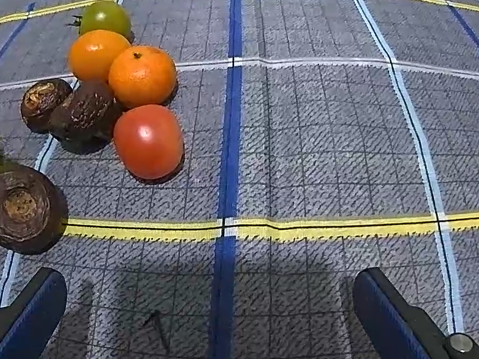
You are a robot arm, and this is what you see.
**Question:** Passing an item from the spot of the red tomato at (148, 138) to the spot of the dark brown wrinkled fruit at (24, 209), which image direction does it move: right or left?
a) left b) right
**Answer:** a) left

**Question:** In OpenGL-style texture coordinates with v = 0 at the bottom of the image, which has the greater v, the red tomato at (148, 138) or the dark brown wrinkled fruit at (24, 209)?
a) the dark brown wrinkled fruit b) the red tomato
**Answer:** b) the red tomato

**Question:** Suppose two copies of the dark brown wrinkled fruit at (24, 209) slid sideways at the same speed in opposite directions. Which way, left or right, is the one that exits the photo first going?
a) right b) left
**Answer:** b) left

